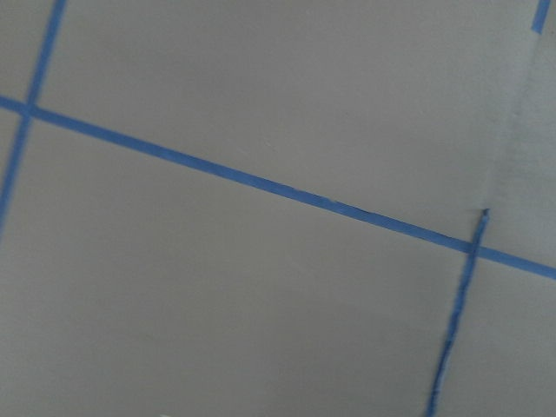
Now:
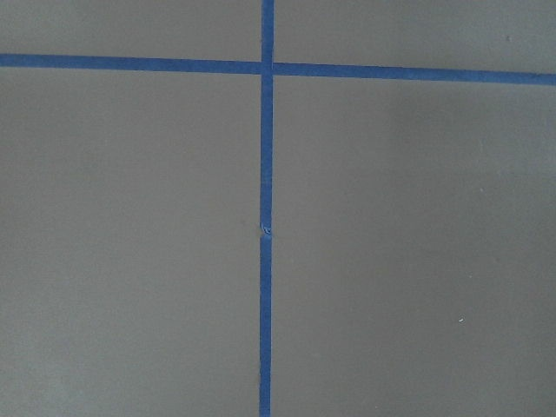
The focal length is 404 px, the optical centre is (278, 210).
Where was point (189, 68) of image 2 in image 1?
out of view
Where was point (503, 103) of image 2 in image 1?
[258, 207]
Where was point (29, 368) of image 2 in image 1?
out of view
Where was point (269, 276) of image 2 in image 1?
out of view
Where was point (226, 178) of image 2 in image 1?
out of view
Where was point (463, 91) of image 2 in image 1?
[220, 185]
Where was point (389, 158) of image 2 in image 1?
[131, 228]
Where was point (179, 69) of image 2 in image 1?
out of view
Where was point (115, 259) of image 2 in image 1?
out of view
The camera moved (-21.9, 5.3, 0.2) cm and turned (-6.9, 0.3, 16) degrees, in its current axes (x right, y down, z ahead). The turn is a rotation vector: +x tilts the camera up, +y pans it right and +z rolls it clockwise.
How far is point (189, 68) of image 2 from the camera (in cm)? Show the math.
Match in image 1: out of view, so can't triangulate
Depth by eye ≈ 32.5 cm
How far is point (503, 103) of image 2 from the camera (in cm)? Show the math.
Match in image 1: (258, 207)
Lens distortion: small
Without the rotation = (258, 207) rotated by (6.9, -0.3, -16) degrees = (249, 165)
Parallax in x = 249 - 503 = -254 px
Pixels from centre = 249 - 278 = -29 px
Depth = (focal length · move right - pixels from centre · move ahead) / parallax = (404 · (-21.9) - (-29) · 0.2) / (-254) = (-8847.6 - (-5.8)) / (-254) = -8841.8 / (-254) = 34.8 cm
